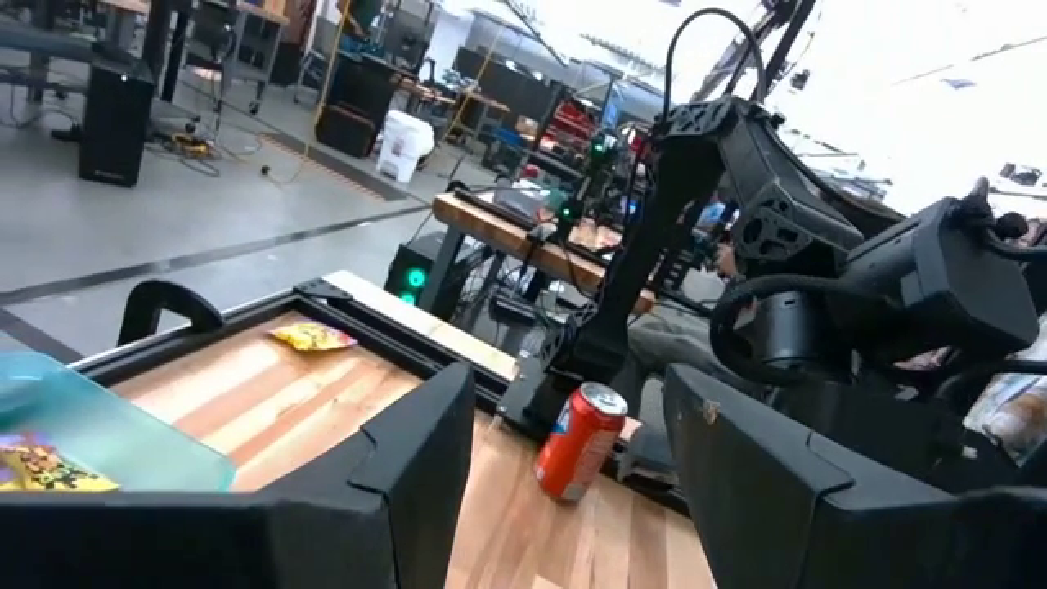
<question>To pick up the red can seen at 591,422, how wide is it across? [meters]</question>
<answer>roughly 0.063 m</answer>
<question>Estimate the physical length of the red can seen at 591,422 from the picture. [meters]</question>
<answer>roughly 0.131 m</answer>
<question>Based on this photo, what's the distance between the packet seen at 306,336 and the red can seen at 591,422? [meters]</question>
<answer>roughly 0.358 m</answer>
